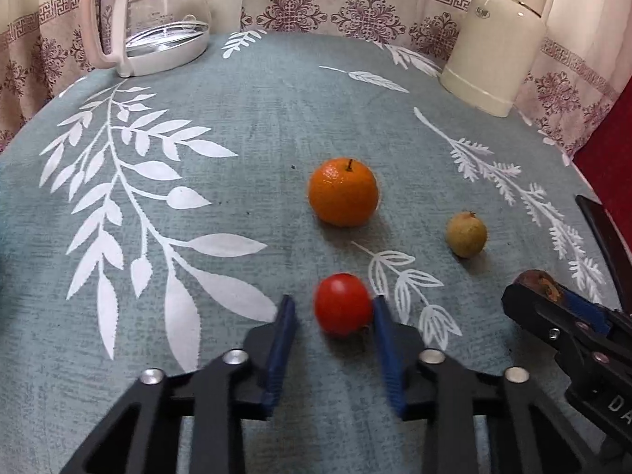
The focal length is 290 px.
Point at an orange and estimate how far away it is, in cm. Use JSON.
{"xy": [343, 187], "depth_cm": 14.7}
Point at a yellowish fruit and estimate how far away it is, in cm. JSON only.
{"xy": [466, 235], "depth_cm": 15.5}
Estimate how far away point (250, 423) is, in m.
0.093
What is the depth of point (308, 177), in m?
0.187
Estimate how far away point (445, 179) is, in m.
0.212
